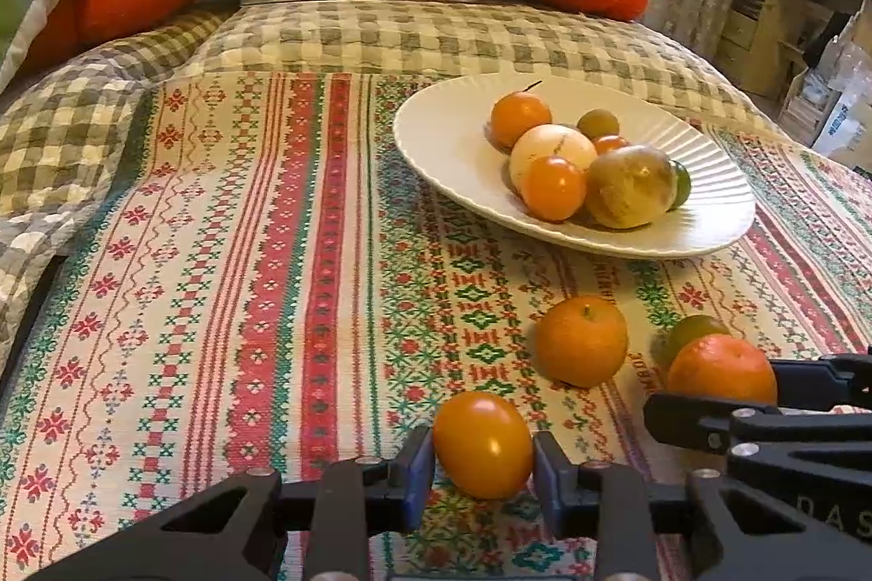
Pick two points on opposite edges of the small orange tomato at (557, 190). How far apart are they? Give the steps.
True size ≈ 3.1 cm
Endpoints: (523, 179), (584, 199)
Apparent size = √((584 - 523)² + (199 - 179)²) = 64 px
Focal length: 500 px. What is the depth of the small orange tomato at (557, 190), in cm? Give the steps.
Depth = focal length × true size / apparent size = 500 × 3.1 / 64 = 24.2 cm
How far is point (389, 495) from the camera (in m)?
0.102
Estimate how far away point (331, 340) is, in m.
0.203
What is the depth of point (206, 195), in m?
0.266
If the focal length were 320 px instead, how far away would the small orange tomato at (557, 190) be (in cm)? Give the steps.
Depth = focal length × true size / apparent size = 320 × 3.1 / 64 = 15.5 cm
